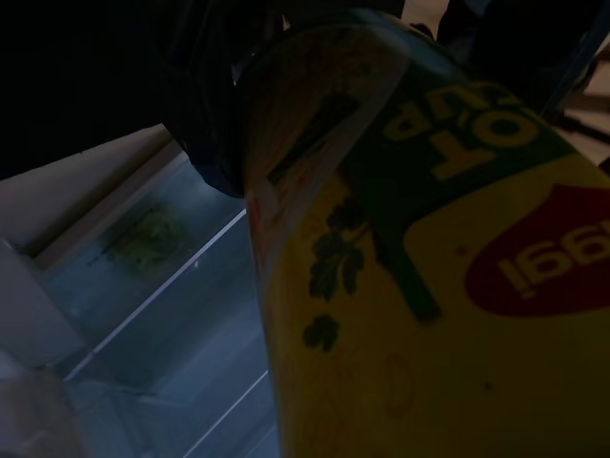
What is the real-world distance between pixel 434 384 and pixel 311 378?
0.074 ft

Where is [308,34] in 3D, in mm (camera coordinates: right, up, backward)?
(1, 43, -80)

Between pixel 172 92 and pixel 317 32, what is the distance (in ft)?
0.11

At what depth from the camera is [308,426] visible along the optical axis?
0.07 metres

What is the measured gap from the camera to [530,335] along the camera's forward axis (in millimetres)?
51

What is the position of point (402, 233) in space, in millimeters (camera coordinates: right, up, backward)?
(16, 1, -64)

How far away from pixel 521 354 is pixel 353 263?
29 millimetres

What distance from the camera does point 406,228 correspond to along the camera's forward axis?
0.209ft

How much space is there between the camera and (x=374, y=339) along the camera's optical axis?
6.1 centimetres

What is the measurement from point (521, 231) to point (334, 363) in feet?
0.12

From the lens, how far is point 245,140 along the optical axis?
82mm

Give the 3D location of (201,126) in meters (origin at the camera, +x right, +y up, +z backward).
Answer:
(-0.020, 0.021, -0.072)

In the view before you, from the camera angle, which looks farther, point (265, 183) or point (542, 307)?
point (265, 183)

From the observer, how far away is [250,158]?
0.259 ft

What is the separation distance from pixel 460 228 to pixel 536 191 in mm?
13

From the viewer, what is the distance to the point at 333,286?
0.226ft

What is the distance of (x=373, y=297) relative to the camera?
0.208ft

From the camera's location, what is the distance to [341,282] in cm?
6.8

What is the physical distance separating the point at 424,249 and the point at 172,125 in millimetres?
52
